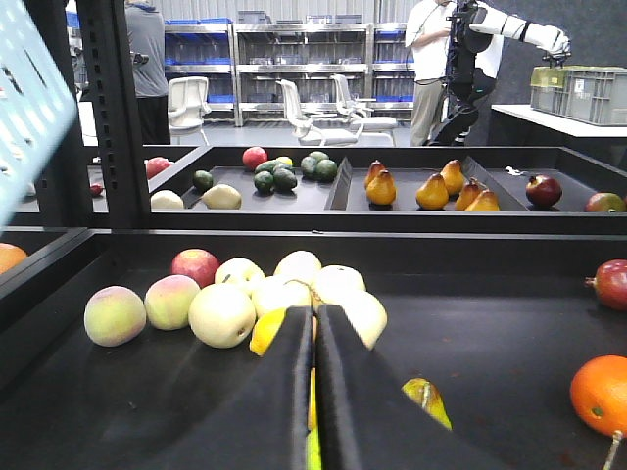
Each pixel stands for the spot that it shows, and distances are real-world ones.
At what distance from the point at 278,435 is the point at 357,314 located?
0.542 m

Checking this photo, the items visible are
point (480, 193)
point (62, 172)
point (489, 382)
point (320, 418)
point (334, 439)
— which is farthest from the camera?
point (480, 193)

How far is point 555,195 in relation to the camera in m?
1.164

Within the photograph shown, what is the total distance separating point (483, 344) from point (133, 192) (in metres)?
0.643

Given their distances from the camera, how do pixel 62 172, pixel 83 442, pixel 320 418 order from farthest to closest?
1. pixel 62 172
2. pixel 83 442
3. pixel 320 418

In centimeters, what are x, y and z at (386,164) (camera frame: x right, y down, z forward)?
(25.2, -18.9, 161.4)

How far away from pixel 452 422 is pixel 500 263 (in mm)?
399

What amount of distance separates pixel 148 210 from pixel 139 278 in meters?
0.159

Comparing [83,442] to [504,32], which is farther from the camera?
[504,32]

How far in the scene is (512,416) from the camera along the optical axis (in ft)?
1.695

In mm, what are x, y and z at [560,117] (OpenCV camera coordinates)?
(1213, -500, 2368)

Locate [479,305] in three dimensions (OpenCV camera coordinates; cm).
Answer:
(25.8, 13.1, 74.6)

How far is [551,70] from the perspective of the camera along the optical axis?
96.43 inches

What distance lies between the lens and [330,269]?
0.712m

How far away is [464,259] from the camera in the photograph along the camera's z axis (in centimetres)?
84.3

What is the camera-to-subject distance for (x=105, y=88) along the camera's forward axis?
0.815 m

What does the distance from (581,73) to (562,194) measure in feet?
3.808

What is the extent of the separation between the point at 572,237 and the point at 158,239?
71.3 cm

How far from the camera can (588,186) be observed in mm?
1358

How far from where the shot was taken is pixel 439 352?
630 millimetres

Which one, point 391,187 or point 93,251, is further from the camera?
point 391,187

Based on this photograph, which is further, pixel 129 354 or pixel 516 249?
pixel 516 249

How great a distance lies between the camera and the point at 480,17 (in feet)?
7.137
